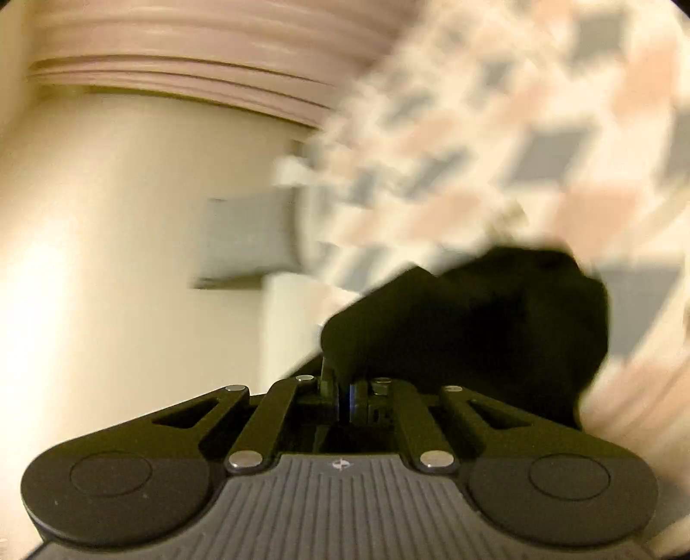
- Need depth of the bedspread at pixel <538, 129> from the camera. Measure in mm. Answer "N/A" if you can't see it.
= 389
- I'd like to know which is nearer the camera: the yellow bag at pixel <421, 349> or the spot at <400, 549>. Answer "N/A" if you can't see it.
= N/A
